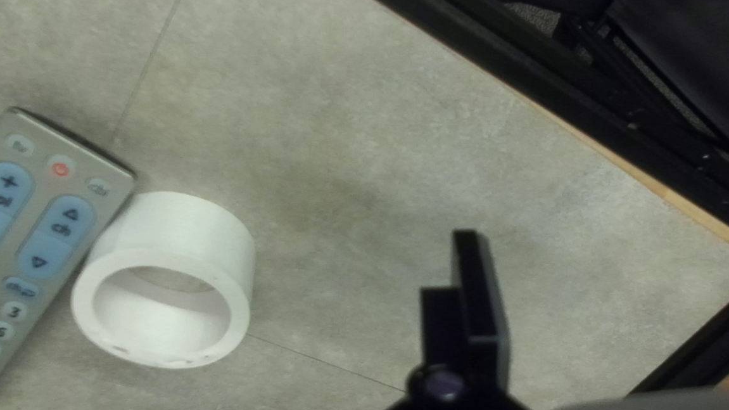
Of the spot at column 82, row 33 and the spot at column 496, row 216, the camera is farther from the spot at column 496, row 216.
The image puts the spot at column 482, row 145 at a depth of 28.4 cm.
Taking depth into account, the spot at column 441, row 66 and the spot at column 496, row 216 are 7.6 cm apart.
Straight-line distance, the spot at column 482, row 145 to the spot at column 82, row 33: 15.5 cm.
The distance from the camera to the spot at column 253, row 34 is 25.6 cm.
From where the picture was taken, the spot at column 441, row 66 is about 26.5 cm away.
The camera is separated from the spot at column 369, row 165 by 28.7 cm.
